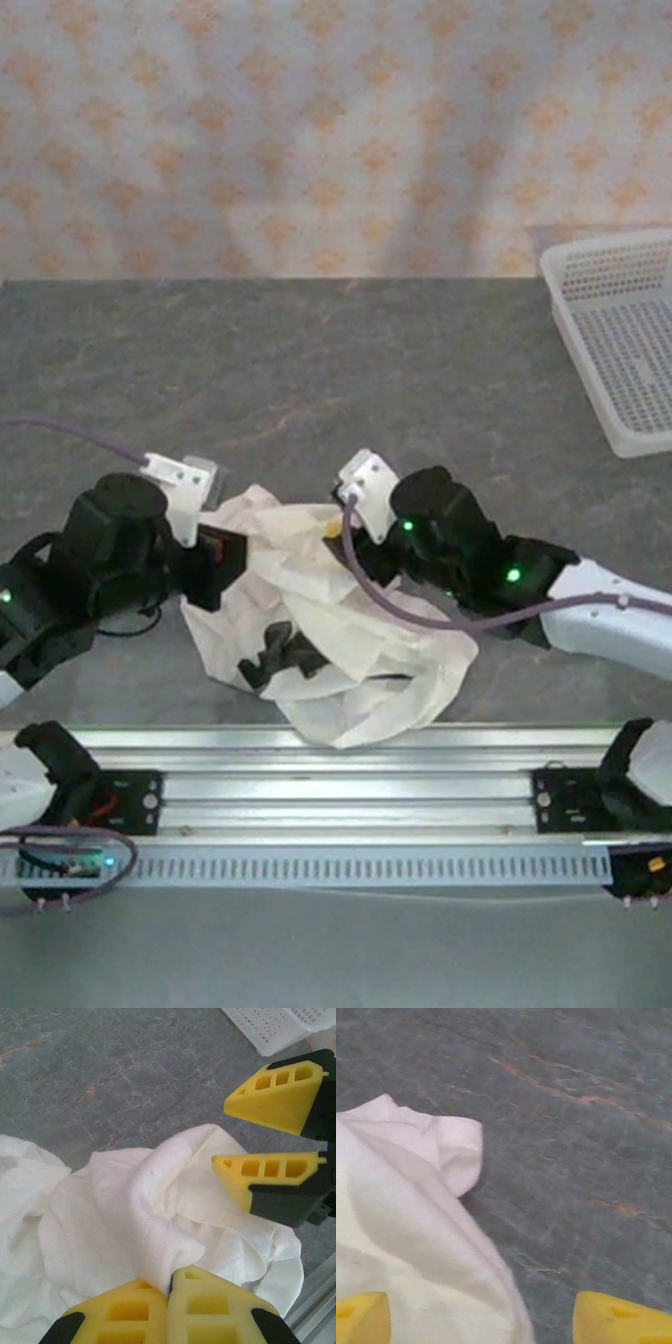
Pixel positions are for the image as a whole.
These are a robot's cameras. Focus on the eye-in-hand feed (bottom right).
my fingertips and the t-shirt located at (446,1148), less than 100 millimetres apart? Answer: nope
